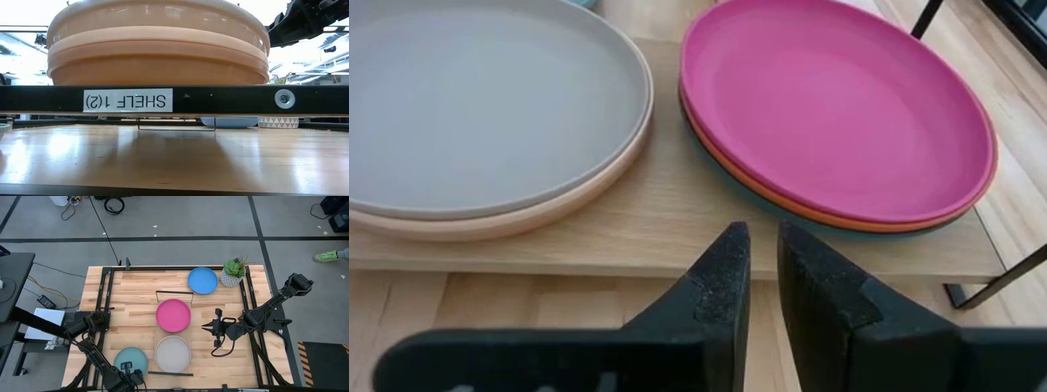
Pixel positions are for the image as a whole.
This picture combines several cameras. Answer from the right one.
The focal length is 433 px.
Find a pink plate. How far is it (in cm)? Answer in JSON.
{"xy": [836, 101], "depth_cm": 29.3}
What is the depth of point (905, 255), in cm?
24.5
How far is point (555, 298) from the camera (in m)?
0.240
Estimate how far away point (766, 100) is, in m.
0.279
